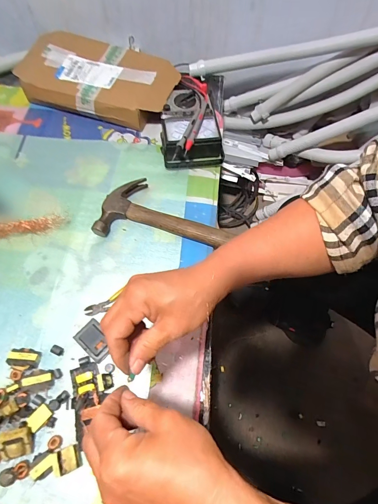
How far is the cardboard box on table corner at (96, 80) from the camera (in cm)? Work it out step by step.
Edges: (22, 59), (167, 98)
Real size ≈ 33.2 cm
Size in pixels = √((167 − 22)² + (98 − 59)²) = 150 px
Focal length ≈ 300 px
Distance = focal length × real size / size in pixels = 300 × 33.2 / 150 = 66.4 cm
